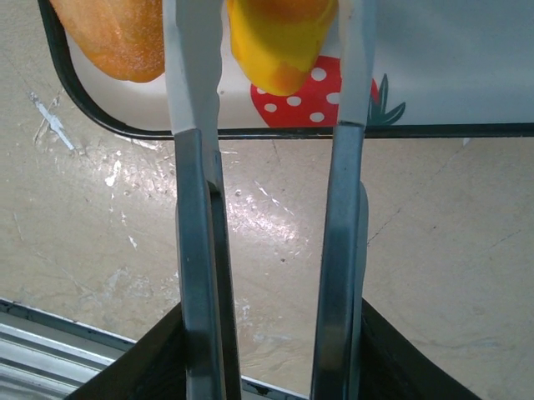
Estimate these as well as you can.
Given the gripper's current pointing direction, how far ahead of the fingertips is the tray at (455, 60)?
about 11.2 centimetres

Which way is the tray at (455, 60) from the fingertips, left or right, and how far?
right by 9.3 centimetres

up/down in my cam frame to face the tray at (455, 60)
up

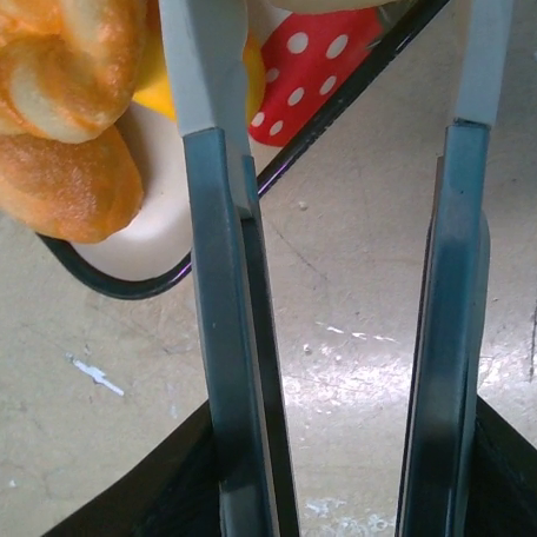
Given the gripper's current pointing direction, how far ahead of the fingertips is the small bread roll at (73, 192)?
about 8.3 centimetres

Which way is the small bread roll at (73, 192) from the fingertips, left or right, and how far?
left by 9.7 centimetres

up/down in my cam frame to face the small bread roll at (73, 192)
up

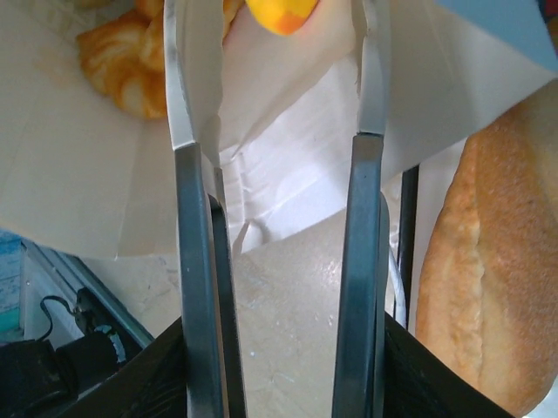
Given the gripper's current pointing direction, how far ahead of the fingertips is the golden-orange ridged plastic croissant?
about 14.9 centimetres

Which way is the golden-orange ridged plastic croissant from the fingertips, left or right, and how far?
left by 9.7 centimetres

up/down in my cam frame to face the golden-orange ridged plastic croissant
up

